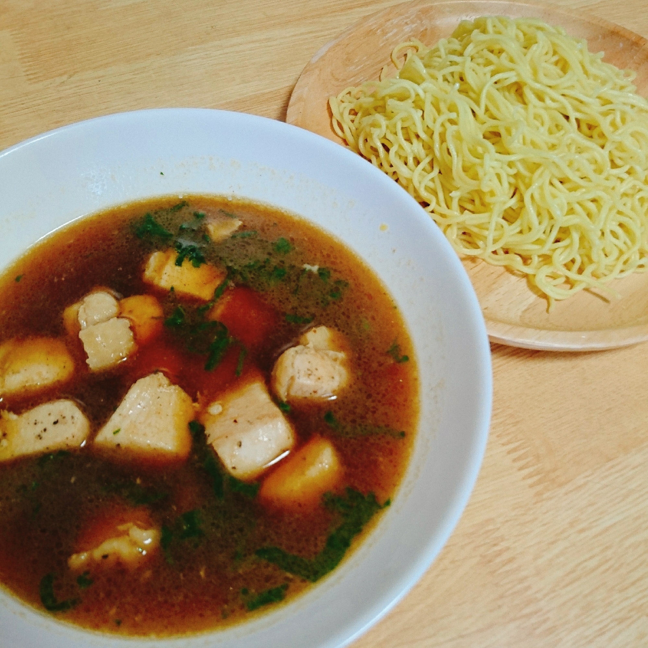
> depth from camera for the tomato piece seen at (245, 316)
[A] 48 inches [B] 14 inches [C] 25 inches
[B]
> how far apart the chopped green herb seen at (334, 542) and the chicken chunk seen at (247, 430)
[A] 4 inches [B] 2 inches [C] 1 inch
[B]
> How far is the chicken chunk seen at (247, 430) from where the picture was taken?
[A] 29 inches [B] 12 inches [C] 8 inches [D] 19 inches
[B]
> For my lab report, what is the width of the chicken chunk seen at (247, 430)?
[A] 1 inch [B] 2 inches
[A]
> How wide is the tomato piece seen at (245, 316), so I know how far to open the claw? A rough figure will do.
1 inch.
